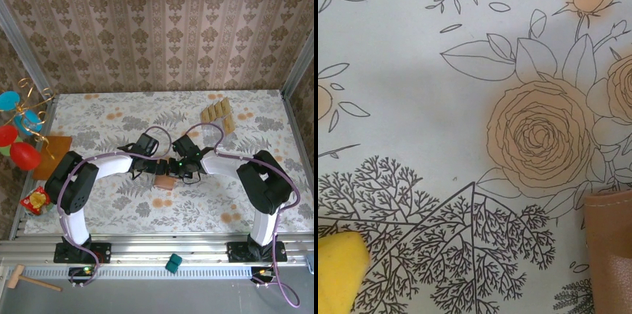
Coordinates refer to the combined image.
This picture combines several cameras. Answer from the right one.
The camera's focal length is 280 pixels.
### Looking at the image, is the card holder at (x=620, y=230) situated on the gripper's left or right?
right

